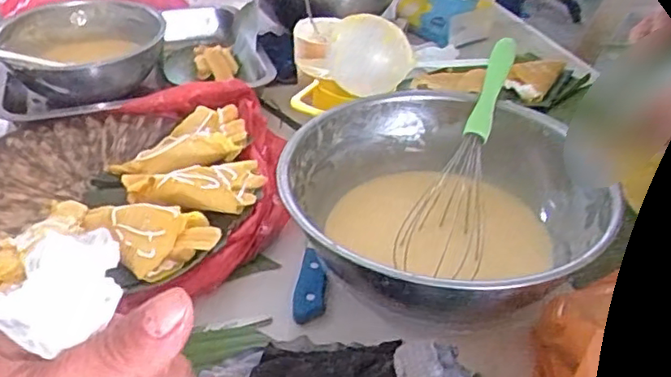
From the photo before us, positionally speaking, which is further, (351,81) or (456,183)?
(351,81)

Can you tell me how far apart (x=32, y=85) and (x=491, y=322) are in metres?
0.551

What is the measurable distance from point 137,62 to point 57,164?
0.149 m

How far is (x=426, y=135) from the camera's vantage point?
1.964ft

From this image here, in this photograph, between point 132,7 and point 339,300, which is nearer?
point 339,300

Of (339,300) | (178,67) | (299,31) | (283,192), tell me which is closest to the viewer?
(283,192)

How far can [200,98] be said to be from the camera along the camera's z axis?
2.241ft

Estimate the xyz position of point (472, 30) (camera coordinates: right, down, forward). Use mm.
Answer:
(195, -225, 892)

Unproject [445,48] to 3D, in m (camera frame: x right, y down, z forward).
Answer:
(0.151, -0.192, 0.860)

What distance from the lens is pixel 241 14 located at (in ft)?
2.934

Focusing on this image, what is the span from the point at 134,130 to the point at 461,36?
0.476 m

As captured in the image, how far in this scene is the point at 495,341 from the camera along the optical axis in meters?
0.453

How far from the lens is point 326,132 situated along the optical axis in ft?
1.829

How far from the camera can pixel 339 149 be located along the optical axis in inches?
22.50

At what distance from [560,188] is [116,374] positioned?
0.425 meters

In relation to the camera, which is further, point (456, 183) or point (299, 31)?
point (299, 31)

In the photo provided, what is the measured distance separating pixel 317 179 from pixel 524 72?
37.9 cm

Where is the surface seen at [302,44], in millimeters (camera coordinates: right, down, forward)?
(-39, -170, 739)

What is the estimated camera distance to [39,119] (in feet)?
2.169

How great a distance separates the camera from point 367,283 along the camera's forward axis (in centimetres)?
43.0

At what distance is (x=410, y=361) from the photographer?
0.371 m

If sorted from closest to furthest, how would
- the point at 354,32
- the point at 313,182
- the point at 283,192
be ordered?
1. the point at 283,192
2. the point at 313,182
3. the point at 354,32

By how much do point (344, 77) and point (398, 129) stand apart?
10.3 cm
